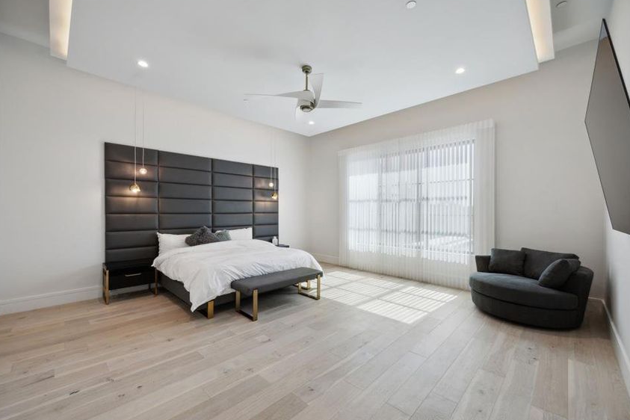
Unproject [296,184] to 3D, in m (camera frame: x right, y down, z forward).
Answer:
(-0.50, -0.67, 7.04)

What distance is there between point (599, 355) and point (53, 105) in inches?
281

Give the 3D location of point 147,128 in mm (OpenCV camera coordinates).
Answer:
(-2900, -1418, 4583)

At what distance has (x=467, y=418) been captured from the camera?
171 centimetres

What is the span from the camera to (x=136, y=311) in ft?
11.8

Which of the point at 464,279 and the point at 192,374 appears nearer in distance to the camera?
the point at 192,374

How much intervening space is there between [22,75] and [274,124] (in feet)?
12.4

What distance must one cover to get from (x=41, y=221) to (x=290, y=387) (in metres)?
4.16

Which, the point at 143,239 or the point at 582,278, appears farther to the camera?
the point at 143,239

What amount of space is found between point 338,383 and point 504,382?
4.36 feet

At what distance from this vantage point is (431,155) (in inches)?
193

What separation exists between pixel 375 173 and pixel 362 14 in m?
3.52

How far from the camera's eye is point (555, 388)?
6.55 ft

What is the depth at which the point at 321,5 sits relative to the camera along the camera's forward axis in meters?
2.51

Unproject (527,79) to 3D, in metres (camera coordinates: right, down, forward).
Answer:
(3.23, -1.98, 3.97)

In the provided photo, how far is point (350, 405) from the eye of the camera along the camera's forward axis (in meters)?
1.85

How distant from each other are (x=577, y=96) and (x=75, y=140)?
23.5ft

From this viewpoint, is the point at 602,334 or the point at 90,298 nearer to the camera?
the point at 602,334

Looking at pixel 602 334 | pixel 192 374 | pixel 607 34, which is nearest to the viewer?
pixel 607 34

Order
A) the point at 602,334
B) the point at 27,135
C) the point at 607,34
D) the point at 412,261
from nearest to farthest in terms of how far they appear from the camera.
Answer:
1. the point at 607,34
2. the point at 602,334
3. the point at 27,135
4. the point at 412,261

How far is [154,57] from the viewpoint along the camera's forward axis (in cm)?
341

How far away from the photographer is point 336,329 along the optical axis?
10.0ft

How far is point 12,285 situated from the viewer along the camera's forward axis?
3.48 m
